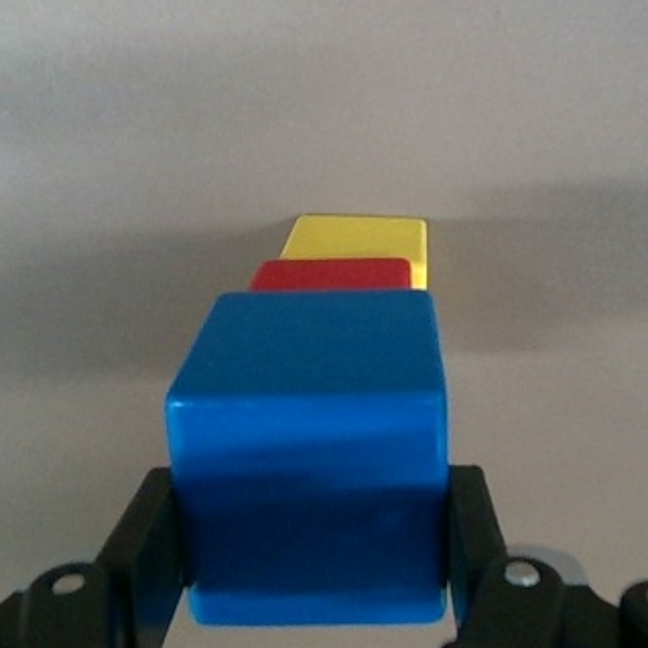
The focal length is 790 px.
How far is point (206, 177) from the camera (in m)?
0.302
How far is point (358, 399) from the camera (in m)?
0.137
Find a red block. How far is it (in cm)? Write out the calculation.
Position in the image: (350, 273)
Endpoints: (256, 276), (409, 273)
Apparent size = √((409 − 256)² + (276 − 273)²) = 153 px
True size ≈ 4.7 cm
Depth = focal length × true size / apparent size = 790 × 4.7 / 153 = 24.3 cm
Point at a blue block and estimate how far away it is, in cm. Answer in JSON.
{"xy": [309, 395], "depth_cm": 13.9}
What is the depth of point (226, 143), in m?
0.297
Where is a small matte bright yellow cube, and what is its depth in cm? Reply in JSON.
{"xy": [324, 234], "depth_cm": 28.6}
